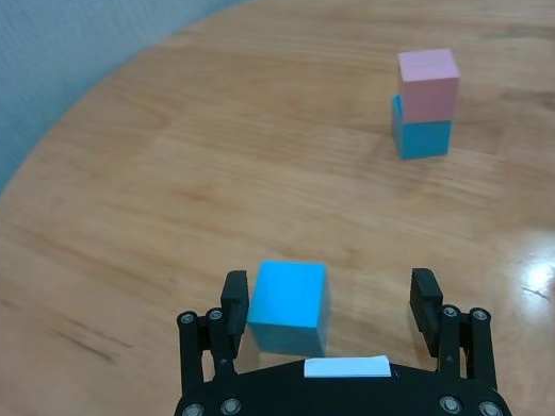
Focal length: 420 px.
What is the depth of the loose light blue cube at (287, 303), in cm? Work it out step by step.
Physical size ≈ 4.1 cm
Endpoints: (285, 353), (290, 261)
Size in pixels = √((290 - 285)² + (353 - 261)²) = 92 px
Distance = focal length · physical size / size in pixels = 420 · 4.1 / 92 = 18.7 cm
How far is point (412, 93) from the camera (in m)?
0.23
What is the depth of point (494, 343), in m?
0.18
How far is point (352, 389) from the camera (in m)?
0.10
